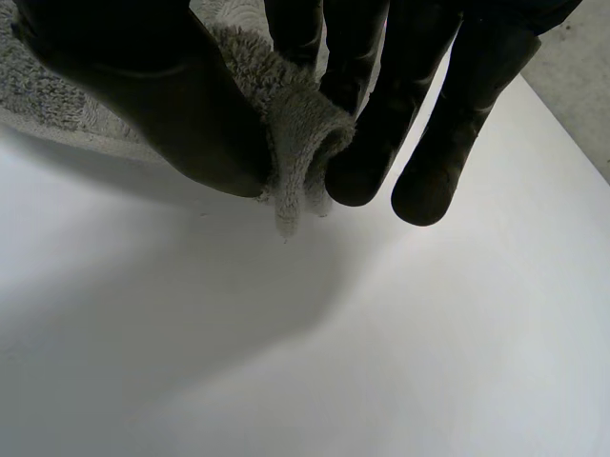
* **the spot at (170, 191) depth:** 15.6 cm
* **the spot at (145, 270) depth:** 13.7 cm
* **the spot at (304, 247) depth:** 18.1 cm
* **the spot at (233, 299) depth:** 15.0 cm
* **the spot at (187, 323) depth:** 13.7 cm
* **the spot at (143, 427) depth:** 11.8 cm
